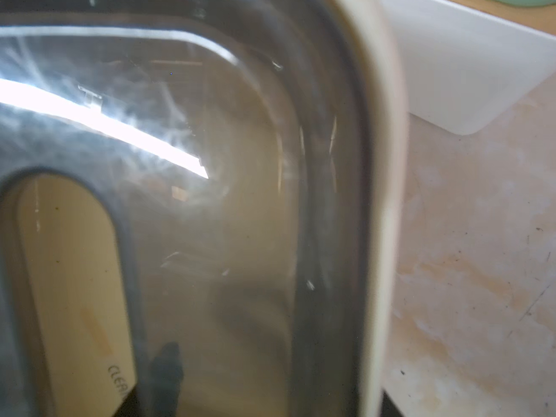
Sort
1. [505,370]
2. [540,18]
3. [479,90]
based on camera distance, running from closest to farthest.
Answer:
[540,18]
[479,90]
[505,370]

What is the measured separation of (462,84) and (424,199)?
7.2 centimetres

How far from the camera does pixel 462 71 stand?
0.16m

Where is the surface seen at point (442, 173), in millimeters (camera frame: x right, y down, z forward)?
(112, -23, 211)

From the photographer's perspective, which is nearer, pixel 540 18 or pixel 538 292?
pixel 540 18

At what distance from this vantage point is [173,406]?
98 mm

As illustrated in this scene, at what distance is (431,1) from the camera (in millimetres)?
131

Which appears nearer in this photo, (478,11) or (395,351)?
(478,11)

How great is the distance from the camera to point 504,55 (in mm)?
138

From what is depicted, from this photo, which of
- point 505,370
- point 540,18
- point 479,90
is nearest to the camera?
point 540,18

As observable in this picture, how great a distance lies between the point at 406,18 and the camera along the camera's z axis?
14.7 centimetres

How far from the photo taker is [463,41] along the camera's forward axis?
0.14m

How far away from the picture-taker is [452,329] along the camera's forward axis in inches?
7.74

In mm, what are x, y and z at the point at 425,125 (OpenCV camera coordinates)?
(104, -56, 217)

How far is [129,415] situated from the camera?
0.209ft

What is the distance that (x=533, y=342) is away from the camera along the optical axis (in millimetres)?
190

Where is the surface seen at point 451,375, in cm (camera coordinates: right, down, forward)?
(10.5, 9.5, 19.2)

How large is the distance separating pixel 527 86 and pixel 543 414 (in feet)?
0.56

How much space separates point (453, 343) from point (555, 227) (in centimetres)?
9.1

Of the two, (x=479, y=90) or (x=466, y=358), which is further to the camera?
(x=466, y=358)

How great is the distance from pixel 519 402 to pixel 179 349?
0.657 feet

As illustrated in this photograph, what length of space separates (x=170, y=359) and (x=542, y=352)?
0.692 ft

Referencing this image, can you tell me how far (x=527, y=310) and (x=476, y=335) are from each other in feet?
0.11
